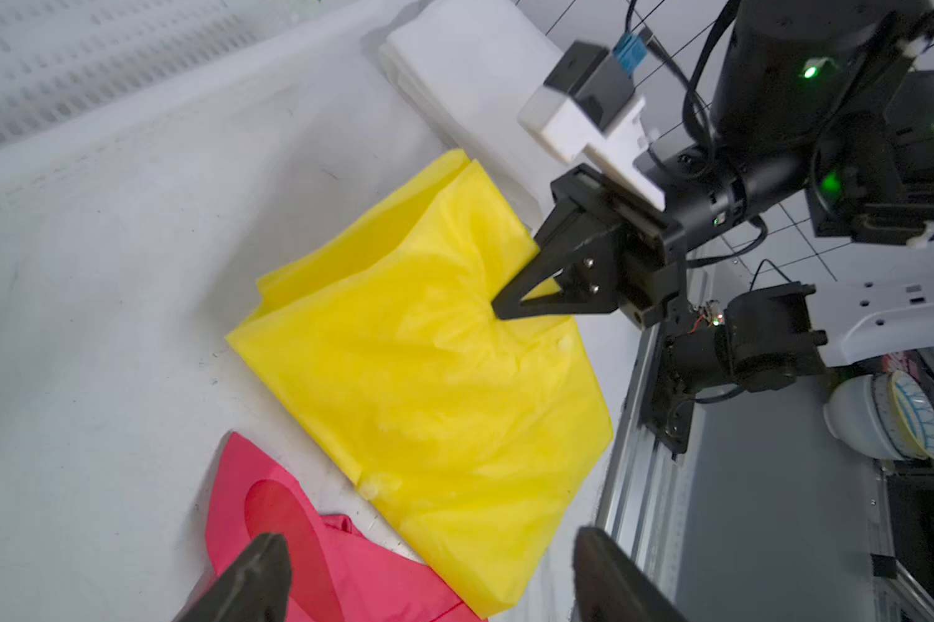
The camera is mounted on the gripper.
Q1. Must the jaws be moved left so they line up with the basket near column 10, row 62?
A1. yep

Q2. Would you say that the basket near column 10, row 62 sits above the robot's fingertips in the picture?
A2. yep

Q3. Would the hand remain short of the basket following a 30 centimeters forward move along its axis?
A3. nope

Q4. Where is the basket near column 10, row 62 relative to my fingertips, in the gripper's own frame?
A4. 24.8 centimeters to the left; 9.8 centimeters up; 23.1 centimeters forward

